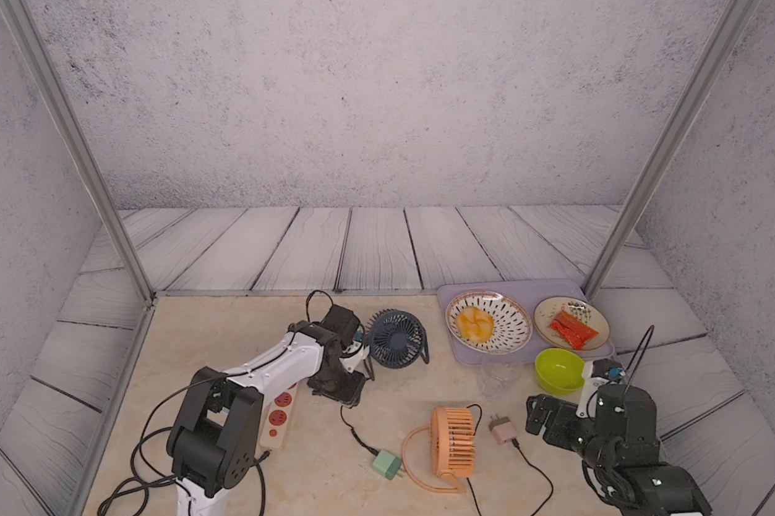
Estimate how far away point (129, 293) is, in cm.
120.1
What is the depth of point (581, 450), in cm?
65.2
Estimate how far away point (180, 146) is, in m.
0.967
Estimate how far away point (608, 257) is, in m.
1.156
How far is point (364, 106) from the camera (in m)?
0.909
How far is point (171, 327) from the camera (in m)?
1.178
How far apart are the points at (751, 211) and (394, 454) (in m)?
0.743
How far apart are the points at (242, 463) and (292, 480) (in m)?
0.363
